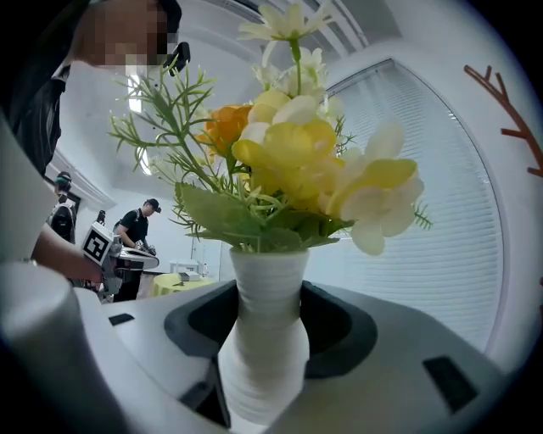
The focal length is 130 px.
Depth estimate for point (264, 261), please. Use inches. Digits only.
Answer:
2.7
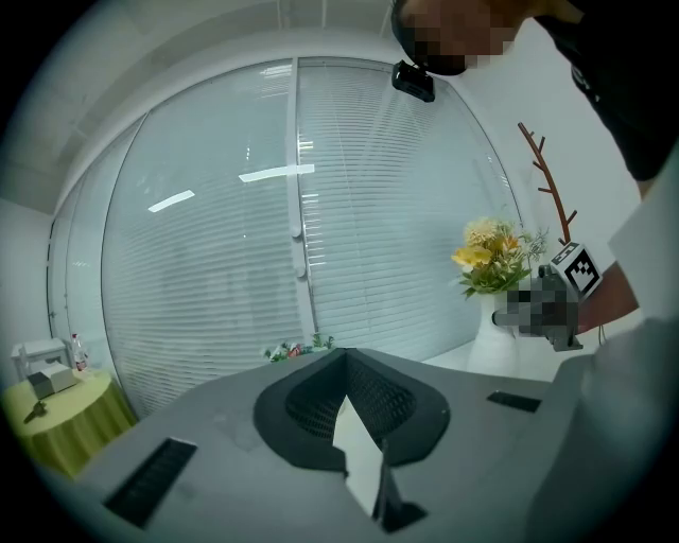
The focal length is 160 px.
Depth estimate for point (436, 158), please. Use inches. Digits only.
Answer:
19.9
